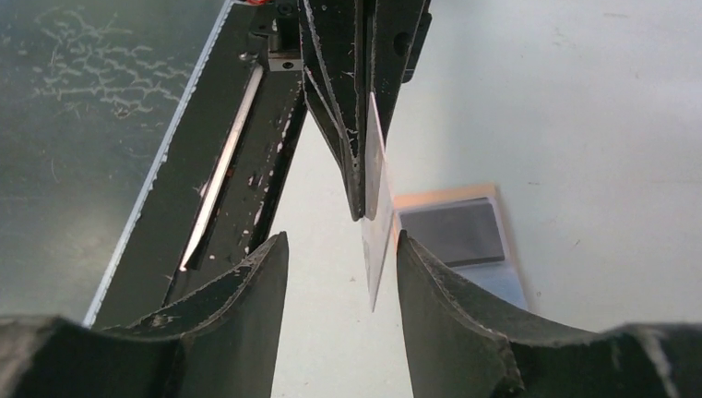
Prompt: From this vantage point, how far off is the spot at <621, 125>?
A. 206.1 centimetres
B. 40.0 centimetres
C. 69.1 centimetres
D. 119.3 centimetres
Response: B

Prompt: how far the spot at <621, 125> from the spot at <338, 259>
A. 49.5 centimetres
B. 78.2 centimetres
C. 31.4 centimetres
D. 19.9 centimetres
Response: C

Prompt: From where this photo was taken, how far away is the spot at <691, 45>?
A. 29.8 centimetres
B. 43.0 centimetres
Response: B

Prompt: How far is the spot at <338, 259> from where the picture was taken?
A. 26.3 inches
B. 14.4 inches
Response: B

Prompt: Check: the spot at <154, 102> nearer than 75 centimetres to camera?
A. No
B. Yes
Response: B

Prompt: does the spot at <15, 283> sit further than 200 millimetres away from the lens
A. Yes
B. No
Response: A

